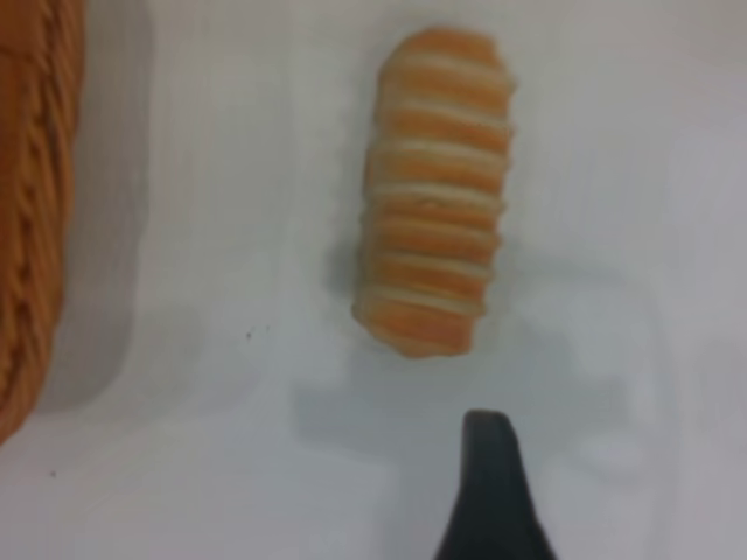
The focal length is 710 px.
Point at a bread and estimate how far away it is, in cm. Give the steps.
Location: (434, 191)
Edge pixels: (411, 356), (456, 29)
Size in the image = sqrt((456 - 411)**2 + (356 - 29)**2) = 330 px
True size ~ 14.4 cm
Depth = focal length * true size / size in the image = 710 * 14.4 / 330 = 31.0 cm
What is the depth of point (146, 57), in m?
0.330
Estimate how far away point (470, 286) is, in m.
0.301
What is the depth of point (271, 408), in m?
0.327
